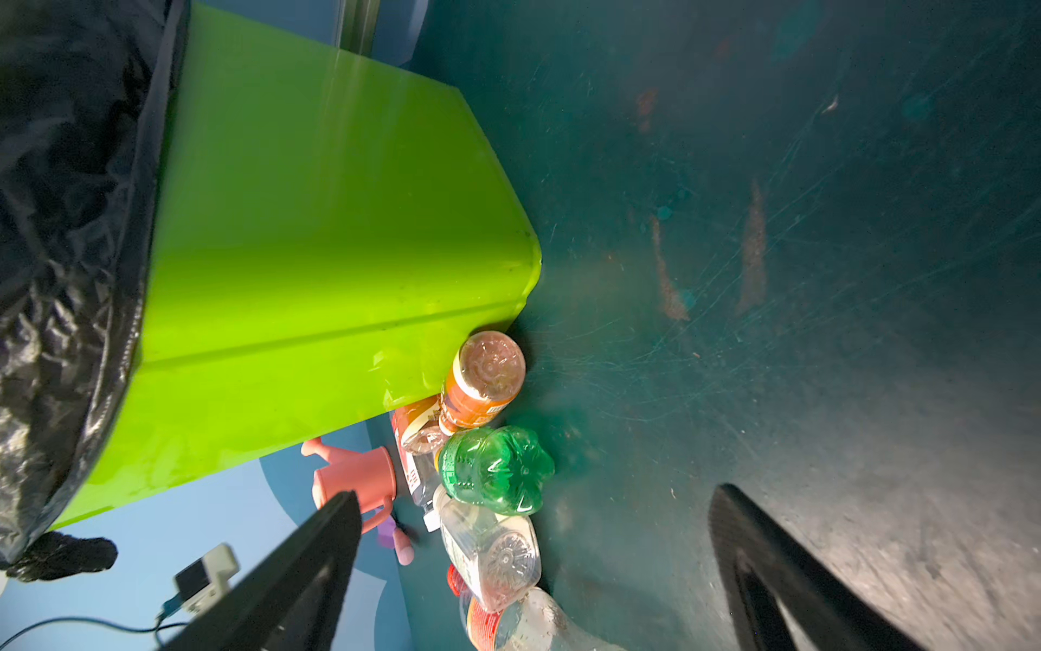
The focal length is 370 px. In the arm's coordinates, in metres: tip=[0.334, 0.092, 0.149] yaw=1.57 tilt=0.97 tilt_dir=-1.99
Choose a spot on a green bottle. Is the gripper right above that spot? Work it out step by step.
Green bottle: pixel (496, 466)
Where the gripper would land: (747, 386)
Gap right in the picture ≈ -0.147 m
Gap up in the picture ≈ -0.090 m
Picture right, in the arm's axes = (cos(yaw), sin(yaw)) = (cos(1.57), sin(1.57)) = (0.001, 1.000)
Picture up, in the arm's axes = (-sin(yaw), cos(yaw)) = (-1.000, 0.001)
Move = gap right × picture right + gap up × picture up = -0.147 × (0.001, 1.000) + (-0.090) × (-1.000, 0.001) = (0.090, -0.147) m
New position = tip + move = (0.334, 0.092) + (0.090, -0.147) = (0.424, -0.055) m
Length of the move = √(0.090² + (-0.147)²) = 0.172 m
Lined up (within 0.02 m)? 0.172 ≥ 0.02, so no
